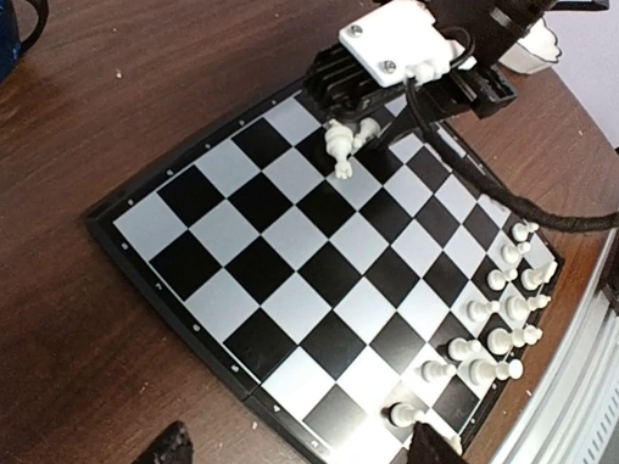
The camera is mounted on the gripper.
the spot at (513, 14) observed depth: 186 mm.
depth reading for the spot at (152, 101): 278 mm.
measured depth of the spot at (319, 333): 243 mm.
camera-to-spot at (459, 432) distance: 247 mm.
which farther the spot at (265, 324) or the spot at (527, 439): The spot at (527, 439).
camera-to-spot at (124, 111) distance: 269 mm.
